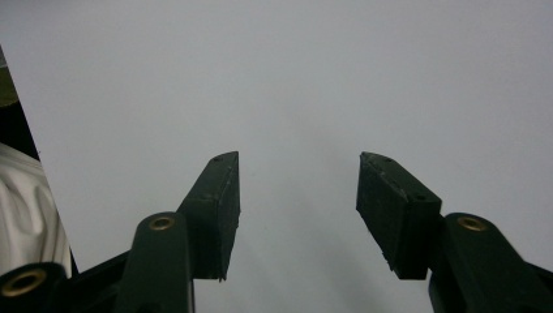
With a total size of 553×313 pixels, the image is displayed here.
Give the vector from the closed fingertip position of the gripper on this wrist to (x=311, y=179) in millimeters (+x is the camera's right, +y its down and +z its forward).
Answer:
(18, 11, 106)

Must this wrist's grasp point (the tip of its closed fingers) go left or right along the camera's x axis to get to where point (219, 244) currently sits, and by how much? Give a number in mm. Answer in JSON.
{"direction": "left", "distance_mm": 23}

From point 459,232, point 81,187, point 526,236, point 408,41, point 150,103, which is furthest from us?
point 408,41

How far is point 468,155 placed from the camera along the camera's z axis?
22.1cm

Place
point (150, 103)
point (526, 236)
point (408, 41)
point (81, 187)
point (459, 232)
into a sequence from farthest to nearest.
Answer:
point (408, 41) → point (150, 103) → point (81, 187) → point (526, 236) → point (459, 232)

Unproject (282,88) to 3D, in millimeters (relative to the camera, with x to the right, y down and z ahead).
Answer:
(6, -62, 260)

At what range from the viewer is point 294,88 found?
26.0 cm

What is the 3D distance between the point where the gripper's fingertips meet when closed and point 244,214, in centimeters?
10.7

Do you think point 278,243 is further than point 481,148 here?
No

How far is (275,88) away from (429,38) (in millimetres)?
165

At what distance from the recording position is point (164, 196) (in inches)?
8.54

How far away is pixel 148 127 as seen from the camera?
0.247 metres

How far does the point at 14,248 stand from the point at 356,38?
35.7 cm

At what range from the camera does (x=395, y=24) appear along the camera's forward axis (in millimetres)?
293

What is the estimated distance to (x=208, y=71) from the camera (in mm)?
274

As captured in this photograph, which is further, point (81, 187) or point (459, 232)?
point (81, 187)

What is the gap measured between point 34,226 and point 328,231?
0.827 feet

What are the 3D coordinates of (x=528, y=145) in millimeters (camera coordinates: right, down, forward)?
(200, -9, 223)

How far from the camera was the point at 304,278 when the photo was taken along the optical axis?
187mm

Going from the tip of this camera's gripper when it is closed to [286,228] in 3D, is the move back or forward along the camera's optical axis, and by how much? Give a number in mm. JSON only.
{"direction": "forward", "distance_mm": 89}

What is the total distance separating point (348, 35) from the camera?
0.288m

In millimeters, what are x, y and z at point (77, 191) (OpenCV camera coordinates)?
(-156, 27, 221)

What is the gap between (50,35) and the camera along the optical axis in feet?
1.003

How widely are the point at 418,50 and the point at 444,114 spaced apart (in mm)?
76

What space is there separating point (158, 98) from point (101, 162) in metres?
0.074

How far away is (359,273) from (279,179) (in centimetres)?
8.6

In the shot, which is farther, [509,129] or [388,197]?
[509,129]
